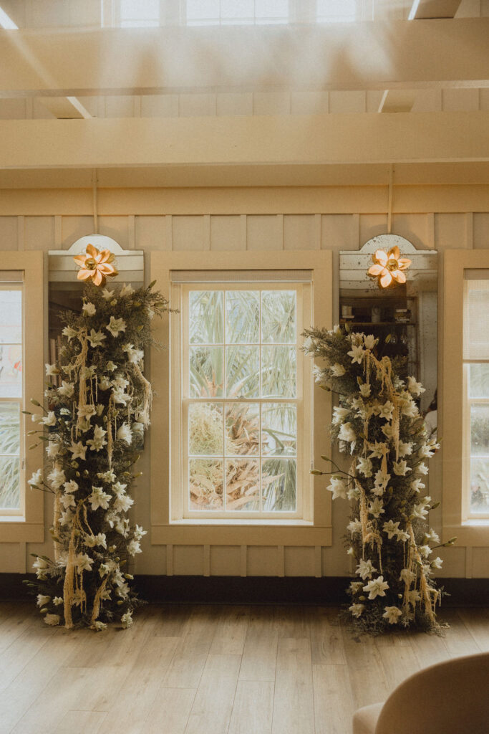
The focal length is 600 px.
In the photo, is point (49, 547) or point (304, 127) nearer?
point (304, 127)

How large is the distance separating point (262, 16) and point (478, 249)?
2.07 meters

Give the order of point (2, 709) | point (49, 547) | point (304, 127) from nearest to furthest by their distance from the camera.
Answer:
point (2, 709), point (304, 127), point (49, 547)

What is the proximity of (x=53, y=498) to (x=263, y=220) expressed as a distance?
2415 millimetres

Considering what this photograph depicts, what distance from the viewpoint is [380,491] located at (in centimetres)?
362

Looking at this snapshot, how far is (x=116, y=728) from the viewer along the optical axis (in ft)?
8.63

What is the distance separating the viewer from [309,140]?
356 centimetres

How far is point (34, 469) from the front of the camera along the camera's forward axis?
13.7 ft

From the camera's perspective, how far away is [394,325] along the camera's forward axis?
13.2ft

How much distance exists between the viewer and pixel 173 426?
425 cm

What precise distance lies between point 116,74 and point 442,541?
3440 millimetres

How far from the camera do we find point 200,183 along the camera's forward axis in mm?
4070

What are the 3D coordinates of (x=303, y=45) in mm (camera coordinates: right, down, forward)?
(210, -1135, 2131)

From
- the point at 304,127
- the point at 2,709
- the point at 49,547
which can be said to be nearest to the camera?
the point at 2,709

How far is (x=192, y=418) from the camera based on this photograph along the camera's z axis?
4312 mm

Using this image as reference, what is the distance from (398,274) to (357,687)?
7.84 ft

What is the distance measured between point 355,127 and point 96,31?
1796mm

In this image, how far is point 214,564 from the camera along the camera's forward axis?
4.17m

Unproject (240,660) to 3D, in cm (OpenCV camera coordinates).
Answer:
(-2, 160, 330)

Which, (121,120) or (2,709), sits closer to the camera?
(2,709)

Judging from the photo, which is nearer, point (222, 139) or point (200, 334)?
point (222, 139)

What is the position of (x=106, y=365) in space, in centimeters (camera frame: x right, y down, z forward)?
(-85, -1, 372)

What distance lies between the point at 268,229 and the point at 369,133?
95 cm
